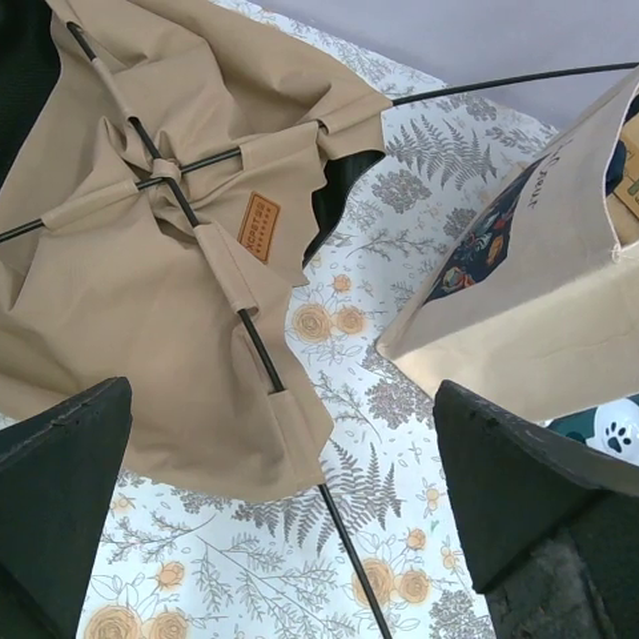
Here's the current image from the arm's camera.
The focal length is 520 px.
Query: Robot, how far are your fingertips from the tan fabric seen at (113, 292) in metres? Number only.
Result: 0.269
Query: By how much should the gripper move forward to bring its tips level with the thin black tent pole seen at (75, 29) in metres? Number only.
Result: 0.379
Query: How far do the fingertips need to slide left or right to match up with the thin black tent pole seen at (75, 29) in metres? Number only. Positive means right.
Result: -0.175
